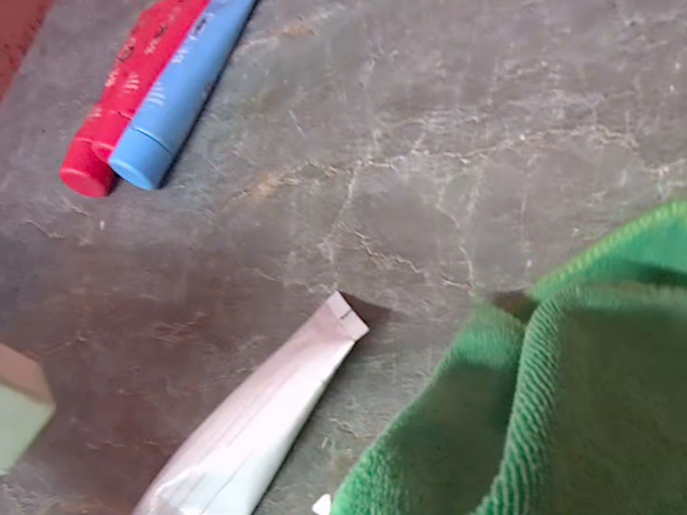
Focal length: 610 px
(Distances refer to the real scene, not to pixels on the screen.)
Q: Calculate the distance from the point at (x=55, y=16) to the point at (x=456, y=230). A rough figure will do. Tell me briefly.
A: ~51 cm
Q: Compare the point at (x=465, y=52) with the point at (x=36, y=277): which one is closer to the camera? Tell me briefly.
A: The point at (x=465, y=52) is nearer.
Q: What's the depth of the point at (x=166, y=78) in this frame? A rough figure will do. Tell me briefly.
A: Close to 41 cm.
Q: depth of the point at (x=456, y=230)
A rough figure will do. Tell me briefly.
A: The camera is 26 cm from the point at (x=456, y=230).
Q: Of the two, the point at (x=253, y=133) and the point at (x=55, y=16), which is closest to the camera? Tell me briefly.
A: It's the point at (x=253, y=133).
